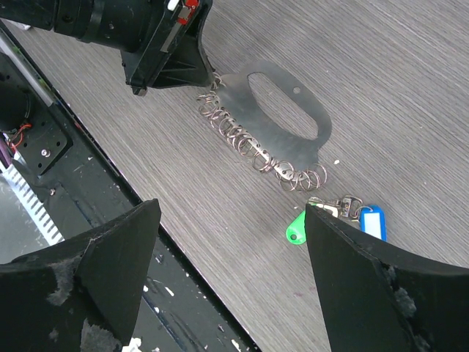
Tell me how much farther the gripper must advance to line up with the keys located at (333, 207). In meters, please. 0.075 meters.
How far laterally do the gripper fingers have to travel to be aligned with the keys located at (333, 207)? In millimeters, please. Right: 99 millimeters.
